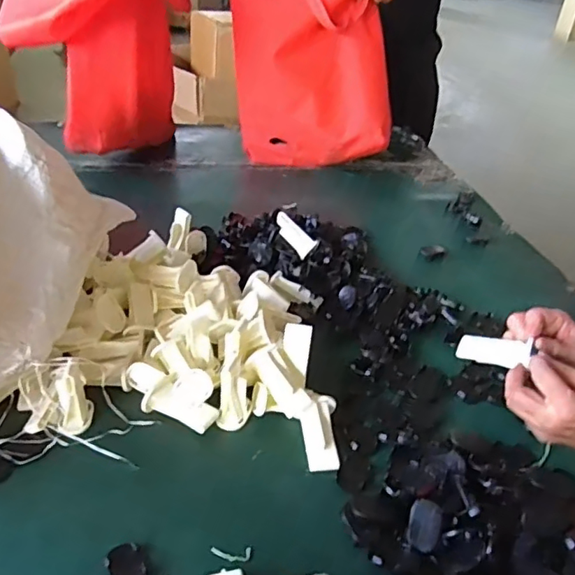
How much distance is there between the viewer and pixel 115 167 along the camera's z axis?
116.6cm

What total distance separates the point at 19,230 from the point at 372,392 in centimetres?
43.1

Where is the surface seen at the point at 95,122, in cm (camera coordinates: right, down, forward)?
(-38.6, -33.1, 109.5)

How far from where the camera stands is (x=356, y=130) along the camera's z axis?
3.709 ft

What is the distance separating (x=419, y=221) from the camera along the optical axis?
1081mm

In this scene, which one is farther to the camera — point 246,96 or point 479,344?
point 246,96

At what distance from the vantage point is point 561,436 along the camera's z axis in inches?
21.22

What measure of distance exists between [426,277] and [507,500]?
1.498 ft

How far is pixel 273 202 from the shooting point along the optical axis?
1.147m

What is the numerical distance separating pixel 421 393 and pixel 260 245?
34.2cm

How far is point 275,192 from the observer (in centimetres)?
116.4

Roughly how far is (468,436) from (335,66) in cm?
78.0

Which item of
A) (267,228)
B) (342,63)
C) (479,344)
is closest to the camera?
(479,344)

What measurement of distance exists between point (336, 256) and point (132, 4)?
0.631 m

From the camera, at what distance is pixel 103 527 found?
47.8 cm

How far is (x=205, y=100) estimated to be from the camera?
8.440 ft

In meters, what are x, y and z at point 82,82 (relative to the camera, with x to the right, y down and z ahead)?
(-0.399, -0.399, 1.063)

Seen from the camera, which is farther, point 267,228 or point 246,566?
point 267,228

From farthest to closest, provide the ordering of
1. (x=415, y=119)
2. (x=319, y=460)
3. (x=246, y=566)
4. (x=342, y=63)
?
1. (x=415, y=119)
2. (x=342, y=63)
3. (x=319, y=460)
4. (x=246, y=566)

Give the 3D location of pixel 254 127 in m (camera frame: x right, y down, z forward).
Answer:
(-0.071, -0.344, 1.184)

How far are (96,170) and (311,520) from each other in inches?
35.09

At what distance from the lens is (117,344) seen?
64.5 centimetres

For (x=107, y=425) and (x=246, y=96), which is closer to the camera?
(x=107, y=425)
